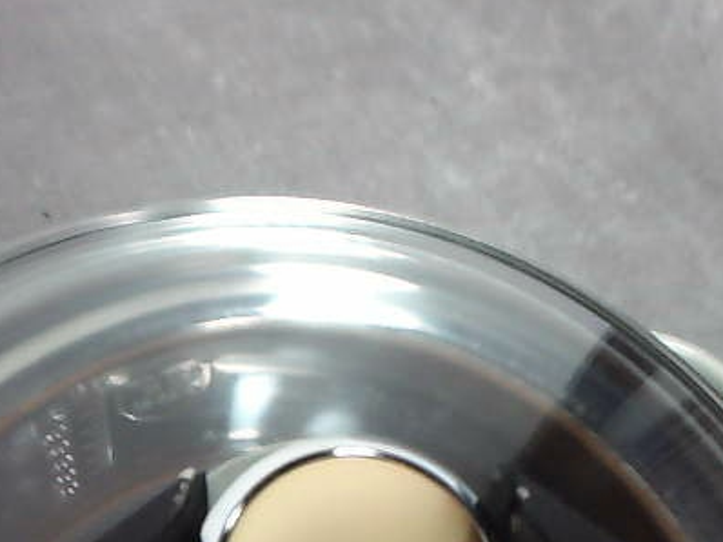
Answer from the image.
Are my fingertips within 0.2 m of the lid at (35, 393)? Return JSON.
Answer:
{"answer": true}
